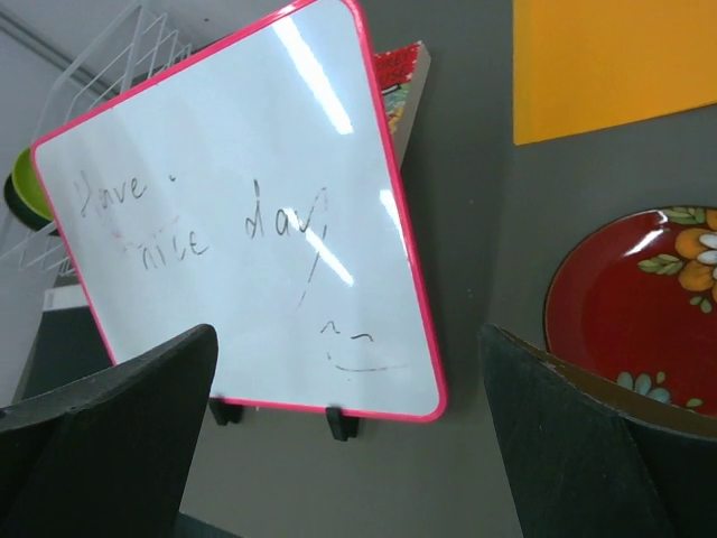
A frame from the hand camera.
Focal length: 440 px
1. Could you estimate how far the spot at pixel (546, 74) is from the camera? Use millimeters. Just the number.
398
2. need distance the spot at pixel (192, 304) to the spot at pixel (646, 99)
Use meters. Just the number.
0.425
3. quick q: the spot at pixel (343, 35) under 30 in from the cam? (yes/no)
Yes.
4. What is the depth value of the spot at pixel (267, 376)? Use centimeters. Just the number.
39.3
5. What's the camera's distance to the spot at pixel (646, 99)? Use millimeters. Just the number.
343
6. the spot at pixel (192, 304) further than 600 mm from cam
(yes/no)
No.
